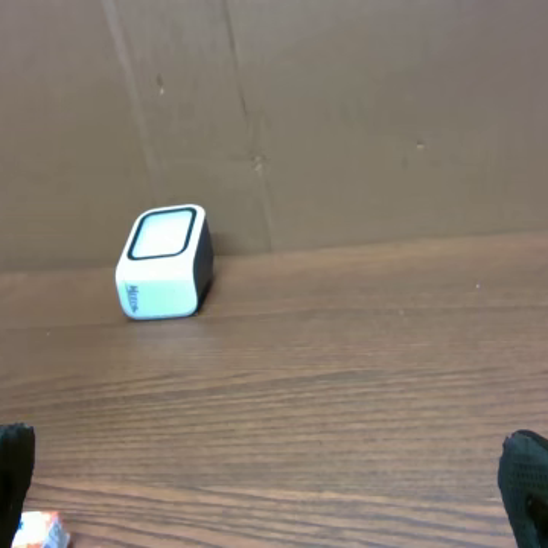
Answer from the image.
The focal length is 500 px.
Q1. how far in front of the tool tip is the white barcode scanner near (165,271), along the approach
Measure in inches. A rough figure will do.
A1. 16 in

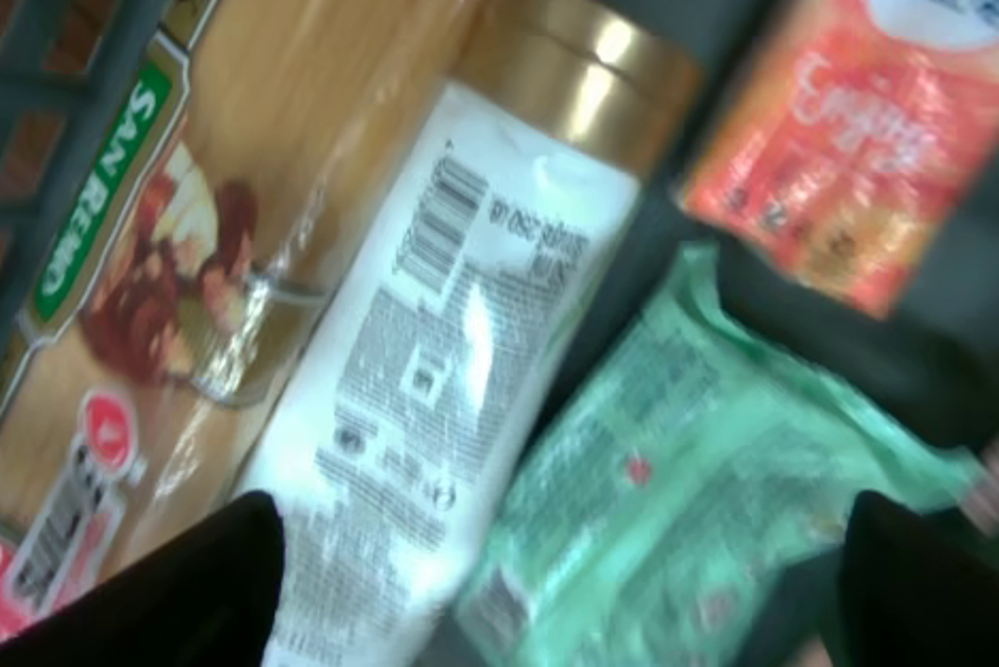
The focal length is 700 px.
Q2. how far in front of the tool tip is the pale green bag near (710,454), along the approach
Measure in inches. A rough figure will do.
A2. 2 in

